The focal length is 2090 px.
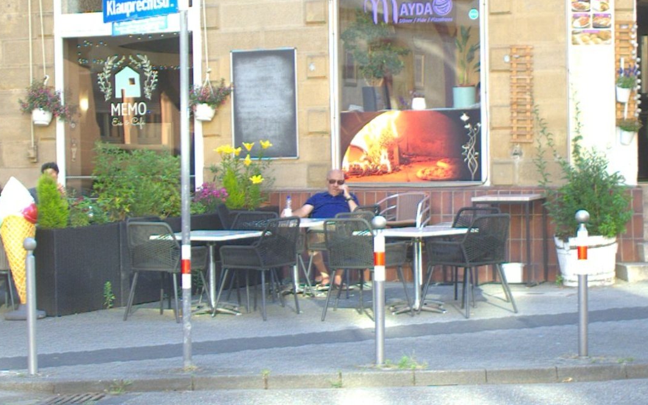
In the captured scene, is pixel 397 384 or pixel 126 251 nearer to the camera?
pixel 397 384

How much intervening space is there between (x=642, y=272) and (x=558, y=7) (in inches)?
112

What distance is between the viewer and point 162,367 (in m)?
15.4

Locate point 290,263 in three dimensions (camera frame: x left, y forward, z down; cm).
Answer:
(30, 1849, 53)

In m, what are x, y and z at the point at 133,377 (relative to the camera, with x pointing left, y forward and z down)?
(1.35, 14.79, 1.24)

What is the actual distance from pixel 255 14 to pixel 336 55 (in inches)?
43.2

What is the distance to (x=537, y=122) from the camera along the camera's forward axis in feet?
71.1

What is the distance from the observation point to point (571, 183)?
2147 cm

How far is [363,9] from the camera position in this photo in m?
24.4

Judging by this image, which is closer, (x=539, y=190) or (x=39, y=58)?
(x=539, y=190)

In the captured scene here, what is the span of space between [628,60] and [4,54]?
25.1 ft

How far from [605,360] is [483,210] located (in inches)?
275

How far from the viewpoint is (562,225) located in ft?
70.2

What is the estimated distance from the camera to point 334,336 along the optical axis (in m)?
17.0

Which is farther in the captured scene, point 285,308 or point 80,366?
point 285,308

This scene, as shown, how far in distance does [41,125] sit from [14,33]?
1.14 m

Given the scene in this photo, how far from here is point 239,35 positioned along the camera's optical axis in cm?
2308

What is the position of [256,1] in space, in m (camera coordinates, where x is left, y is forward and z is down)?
(0.74, 22.98, -2.19)

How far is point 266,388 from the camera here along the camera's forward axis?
14.4 m

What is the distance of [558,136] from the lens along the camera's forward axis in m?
21.6

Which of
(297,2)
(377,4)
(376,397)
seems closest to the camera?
(376,397)

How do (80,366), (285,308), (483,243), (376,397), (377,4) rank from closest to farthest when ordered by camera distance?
(376,397), (80,366), (483,243), (285,308), (377,4)

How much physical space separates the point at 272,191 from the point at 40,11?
165 inches
